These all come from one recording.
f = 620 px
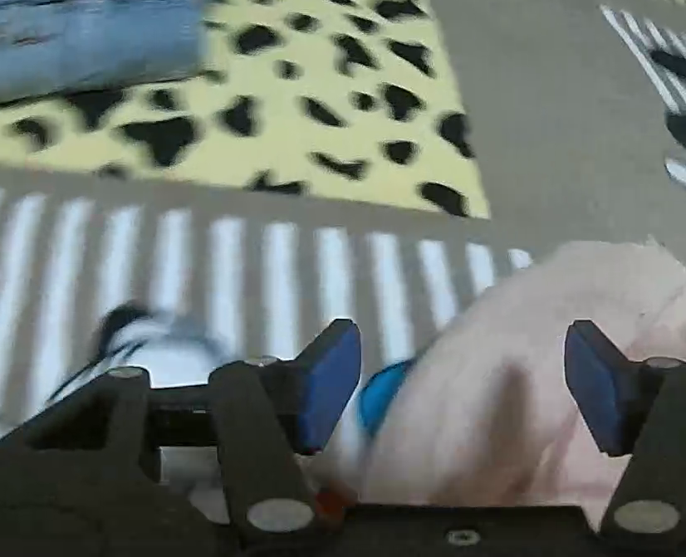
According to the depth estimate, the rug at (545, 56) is sixteen inches from the camera.
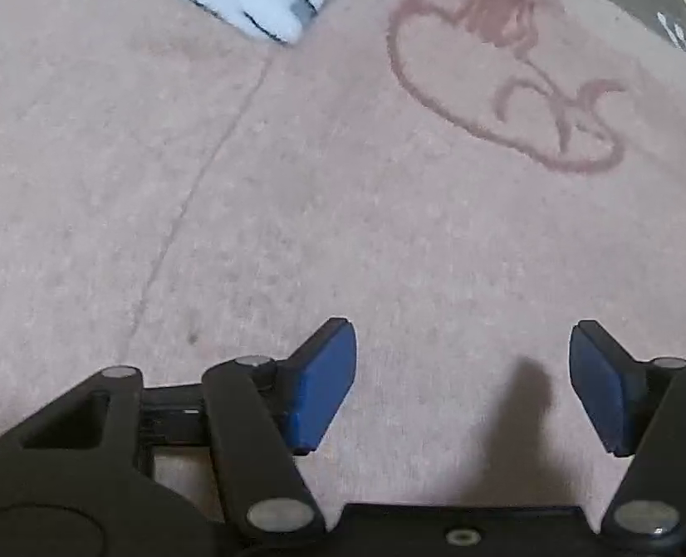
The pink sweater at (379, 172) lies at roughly eight inches from the camera.
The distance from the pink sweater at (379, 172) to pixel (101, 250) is four inches.
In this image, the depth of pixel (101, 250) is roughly six inches.
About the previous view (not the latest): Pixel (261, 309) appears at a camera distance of ten inches.
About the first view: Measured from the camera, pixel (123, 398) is four inches away.
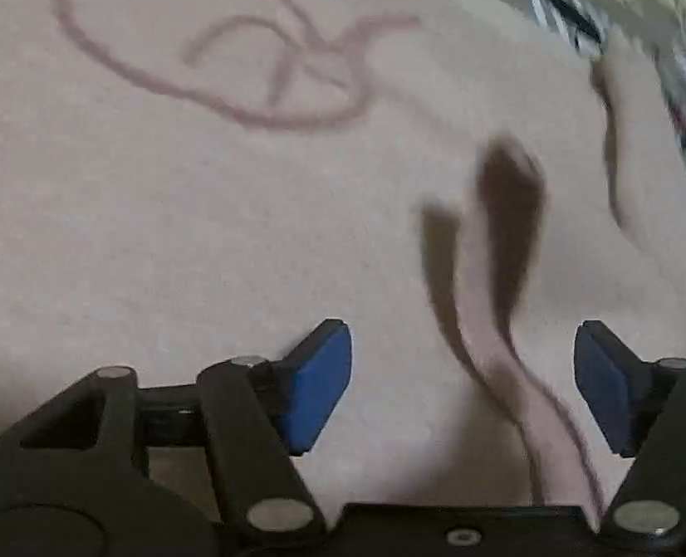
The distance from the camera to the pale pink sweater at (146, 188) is seven inches.
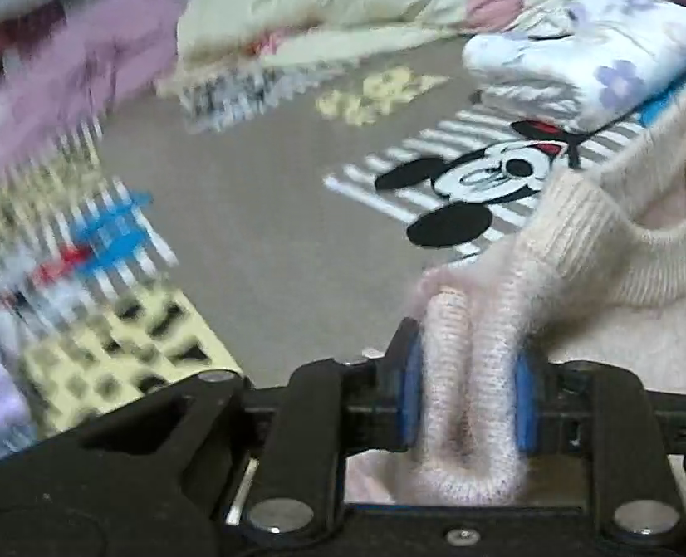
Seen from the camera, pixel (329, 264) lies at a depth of nineteen inches.
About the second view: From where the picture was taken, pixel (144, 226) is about six inches away.
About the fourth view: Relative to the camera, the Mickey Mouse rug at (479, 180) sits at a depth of twenty inches.
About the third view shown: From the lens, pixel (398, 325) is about eight inches away.
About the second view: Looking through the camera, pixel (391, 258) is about seven inches away.
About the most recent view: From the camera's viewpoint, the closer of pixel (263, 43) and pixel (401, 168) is pixel (401, 168).
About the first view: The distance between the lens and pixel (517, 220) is twelve inches.
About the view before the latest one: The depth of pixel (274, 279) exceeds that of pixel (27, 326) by two inches.
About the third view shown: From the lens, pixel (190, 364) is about six inches away.
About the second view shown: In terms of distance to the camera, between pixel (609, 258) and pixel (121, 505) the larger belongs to pixel (609, 258).
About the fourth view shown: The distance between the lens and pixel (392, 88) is twenty-nine inches.
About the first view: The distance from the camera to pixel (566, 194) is thirteen inches.
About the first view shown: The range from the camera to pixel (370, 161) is twelve inches.
